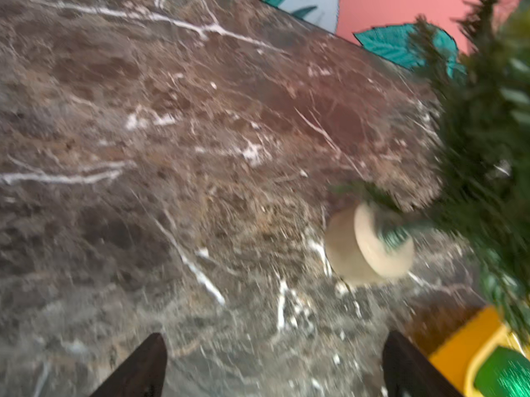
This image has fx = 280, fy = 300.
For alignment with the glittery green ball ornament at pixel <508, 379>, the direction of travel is right.
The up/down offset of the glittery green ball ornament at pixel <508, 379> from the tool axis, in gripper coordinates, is 192 millimeters down.
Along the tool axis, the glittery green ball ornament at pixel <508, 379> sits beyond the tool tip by 102 millimeters.
